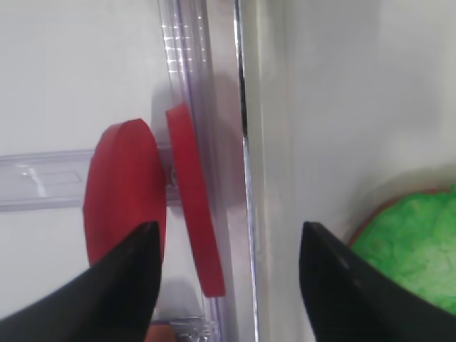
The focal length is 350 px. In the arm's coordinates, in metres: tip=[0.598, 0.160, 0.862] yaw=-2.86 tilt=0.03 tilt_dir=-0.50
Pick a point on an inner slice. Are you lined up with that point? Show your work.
Inner slice: at (196, 206)
Spot straight below the gripper: (232, 157)
Gap right in the image: about -0.011 m
Gap up in the image: about 0.013 m, ignoring height (the point only appears below the landing spot because of the viewpoint)
Image right, in the arm's axes = (cos(yaw), sin(yaw)) = (cos(-2.86), sin(-2.86)) = (-0.961, -0.278)
Image up, in the arm's axes = (-sin(yaw), cos(yaw)) = (0.278, -0.961)
Move = gap right * image right + gap up * image up = -0.011 * (-0.961, -0.278) + 0.013 * (0.278, -0.961) = (0.014, -0.009) m
Goal = tip + move = (0.598, 0.160) + (0.014, -0.009) = (0.612, 0.151) m
Distance to move = sqrt(0.014^2 + (-0.009)^2) = 0.017 m
Lined up (within 0.02 m)? 0.017 < 0.02, so yes
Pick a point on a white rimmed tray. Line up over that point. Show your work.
White rimmed tray: at (299, 107)
Spot straight below the gripper: (232, 157)
Gap right in the image: about 0.036 m
Gap up in the image: about 0.029 m
Image right, in the arm's axes = (cos(yaw), sin(yaw)) = (cos(-2.86), sin(-2.86)) = (-0.961, -0.278)
Image up, in the arm's axes = (-sin(yaw), cos(yaw)) = (0.278, -0.961)
Move = gap right * image right + gap up * image up = 0.036 * (-0.961, -0.278) + 0.029 * (0.278, -0.961) = (-0.027, -0.038) m
Goal = tip + move = (0.598, 0.160) + (-0.027, -0.038) = (0.571, 0.122) m
Distance to move = sqrt((-0.027)^2 + (-0.038)^2) = 0.047 m
Lined up before the move (within 0.02 m)? 0.047 >= 0.02, so no
